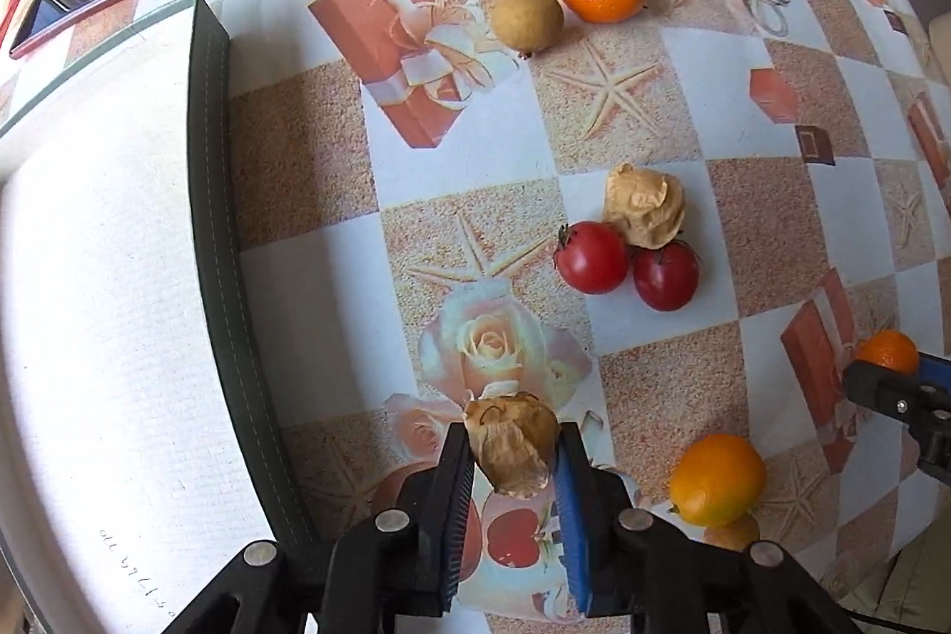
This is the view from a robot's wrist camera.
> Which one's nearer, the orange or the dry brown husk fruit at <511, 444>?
the dry brown husk fruit
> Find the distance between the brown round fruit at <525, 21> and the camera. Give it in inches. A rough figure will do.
5 inches
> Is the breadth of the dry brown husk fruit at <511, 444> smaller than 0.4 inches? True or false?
false
